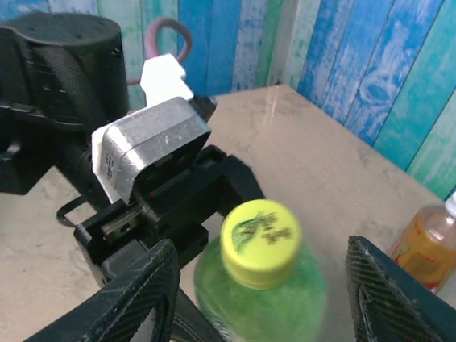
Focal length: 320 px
The yellow-green cap measures 3 cm across.
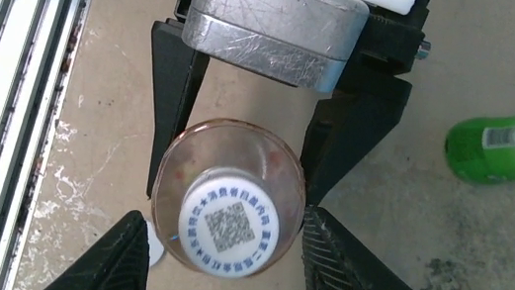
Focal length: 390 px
The white cap at (227, 218) measures 3 cm across.
